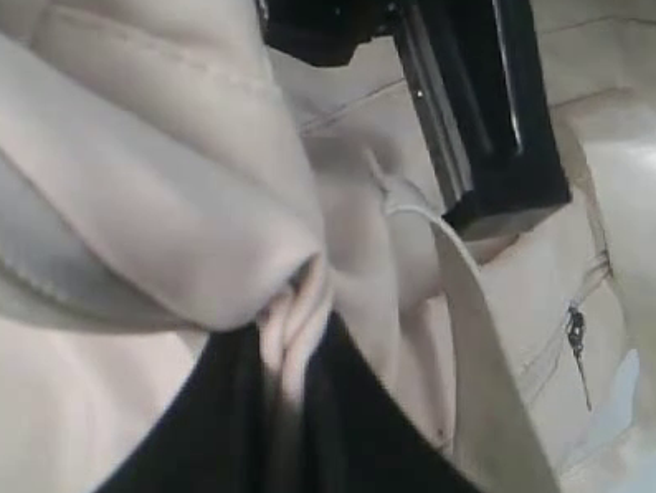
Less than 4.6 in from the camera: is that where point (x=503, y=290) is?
No
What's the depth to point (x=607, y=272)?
Roughly 12.6 in
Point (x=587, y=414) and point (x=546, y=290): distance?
Roughly 2.4 in
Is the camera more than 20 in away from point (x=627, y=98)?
No
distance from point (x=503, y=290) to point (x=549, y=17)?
Roughly 4.1 in
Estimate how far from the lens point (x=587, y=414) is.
Roughly 12.9 in
